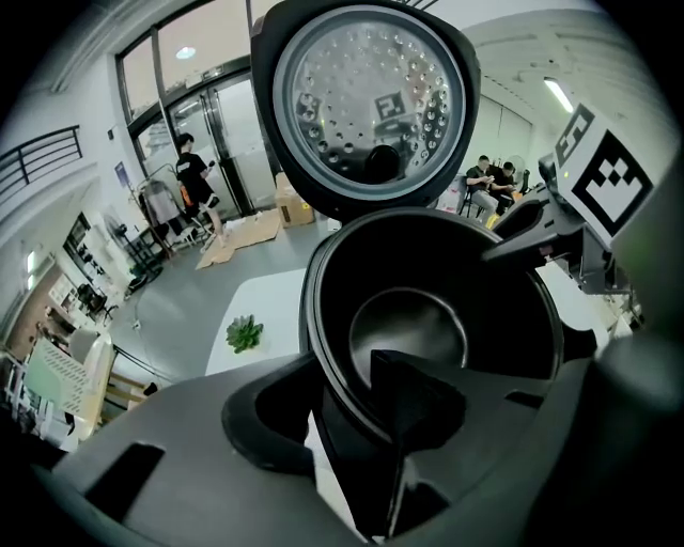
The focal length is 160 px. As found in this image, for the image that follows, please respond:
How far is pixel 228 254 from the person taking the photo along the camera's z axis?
1957 millimetres

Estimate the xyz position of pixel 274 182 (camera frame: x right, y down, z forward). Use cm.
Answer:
(-121.6, -160.2, 249.0)

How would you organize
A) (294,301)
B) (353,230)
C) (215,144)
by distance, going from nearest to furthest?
(353,230) < (294,301) < (215,144)

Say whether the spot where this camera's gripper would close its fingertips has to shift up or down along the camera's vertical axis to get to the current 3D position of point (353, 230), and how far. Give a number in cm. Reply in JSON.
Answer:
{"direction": "up", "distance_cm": 9.0}

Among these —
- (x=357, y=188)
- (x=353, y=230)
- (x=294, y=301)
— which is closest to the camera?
(x=353, y=230)

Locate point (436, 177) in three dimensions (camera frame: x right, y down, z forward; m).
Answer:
(0.132, -0.135, 0.191)

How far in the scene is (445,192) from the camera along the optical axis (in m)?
2.046

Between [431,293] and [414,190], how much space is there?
142 mm

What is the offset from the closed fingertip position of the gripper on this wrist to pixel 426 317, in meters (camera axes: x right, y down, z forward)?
(0.087, -0.002, 0.058)

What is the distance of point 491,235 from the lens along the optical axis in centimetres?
16.0

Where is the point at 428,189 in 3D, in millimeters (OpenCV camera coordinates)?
(121, -120, 201)

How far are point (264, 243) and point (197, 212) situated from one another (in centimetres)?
157.3

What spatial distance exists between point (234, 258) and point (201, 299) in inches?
26.86

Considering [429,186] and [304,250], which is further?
[304,250]

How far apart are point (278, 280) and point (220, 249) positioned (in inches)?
93.27

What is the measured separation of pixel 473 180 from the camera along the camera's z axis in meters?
2.046

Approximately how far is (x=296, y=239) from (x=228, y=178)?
1825 mm

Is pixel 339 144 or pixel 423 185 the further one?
pixel 423 185

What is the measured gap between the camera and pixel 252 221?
255.2 cm

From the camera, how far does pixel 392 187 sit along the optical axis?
0.653 feet

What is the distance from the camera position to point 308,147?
0.145 m

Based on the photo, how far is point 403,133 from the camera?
0.155 m

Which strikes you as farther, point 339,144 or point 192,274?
point 192,274

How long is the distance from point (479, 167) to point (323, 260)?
11.690 feet

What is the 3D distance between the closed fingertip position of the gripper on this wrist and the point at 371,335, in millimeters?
53

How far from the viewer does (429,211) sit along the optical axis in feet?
0.597

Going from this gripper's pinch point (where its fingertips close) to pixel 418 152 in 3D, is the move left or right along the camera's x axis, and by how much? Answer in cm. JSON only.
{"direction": "right", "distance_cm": 9.2}
